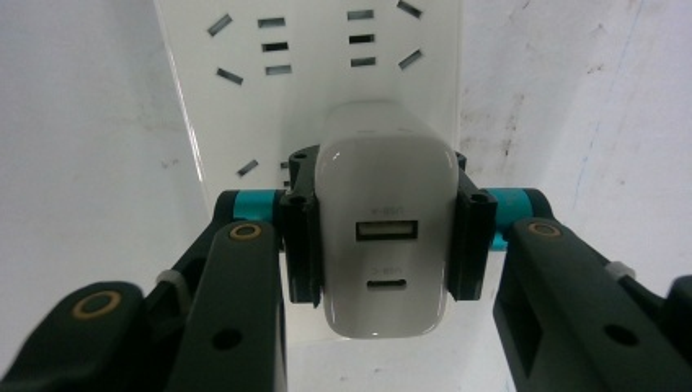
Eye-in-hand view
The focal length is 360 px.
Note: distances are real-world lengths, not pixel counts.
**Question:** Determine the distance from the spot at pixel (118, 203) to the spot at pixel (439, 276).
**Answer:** 0.135 meters

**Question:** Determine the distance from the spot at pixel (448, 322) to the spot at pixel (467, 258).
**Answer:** 0.131 meters

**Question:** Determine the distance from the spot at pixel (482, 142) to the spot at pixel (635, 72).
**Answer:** 0.068 meters

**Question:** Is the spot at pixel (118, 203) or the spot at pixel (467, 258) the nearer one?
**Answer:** the spot at pixel (467, 258)

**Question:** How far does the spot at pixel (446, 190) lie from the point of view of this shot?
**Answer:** 0.069 meters

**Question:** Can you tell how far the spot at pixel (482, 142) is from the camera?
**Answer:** 0.150 meters

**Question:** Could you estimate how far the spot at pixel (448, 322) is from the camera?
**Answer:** 0.186 meters

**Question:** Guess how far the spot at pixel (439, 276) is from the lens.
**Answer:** 0.073 meters

